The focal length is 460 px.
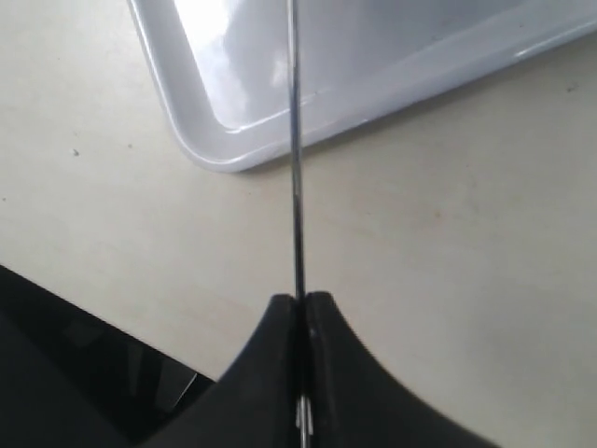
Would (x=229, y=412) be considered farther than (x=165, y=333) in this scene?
No

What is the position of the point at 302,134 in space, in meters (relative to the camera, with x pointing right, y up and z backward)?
(0.002, 0.029, -0.191)

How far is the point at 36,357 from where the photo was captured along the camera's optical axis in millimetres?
321

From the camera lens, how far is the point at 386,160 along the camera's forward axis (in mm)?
186

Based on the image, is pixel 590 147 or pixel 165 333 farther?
pixel 165 333

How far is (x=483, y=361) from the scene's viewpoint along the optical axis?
179 millimetres

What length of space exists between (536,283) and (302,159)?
10.3 cm

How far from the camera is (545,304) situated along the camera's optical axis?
168 millimetres

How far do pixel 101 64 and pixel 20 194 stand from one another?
0.102 meters

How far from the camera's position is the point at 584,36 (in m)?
0.153

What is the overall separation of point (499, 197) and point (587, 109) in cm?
4.0

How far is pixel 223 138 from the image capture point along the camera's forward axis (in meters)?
0.213

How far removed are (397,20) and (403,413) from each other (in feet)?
0.495

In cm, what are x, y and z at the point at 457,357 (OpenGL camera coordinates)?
(6.3, -6.0, -18.3)

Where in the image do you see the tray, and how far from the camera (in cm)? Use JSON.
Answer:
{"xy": [280, 104], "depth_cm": 20.2}

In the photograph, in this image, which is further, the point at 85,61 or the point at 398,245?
the point at 85,61

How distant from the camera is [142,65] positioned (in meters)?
0.232

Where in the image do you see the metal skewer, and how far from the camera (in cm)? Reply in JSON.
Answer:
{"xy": [295, 140], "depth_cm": 19.2}

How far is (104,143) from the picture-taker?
249 millimetres
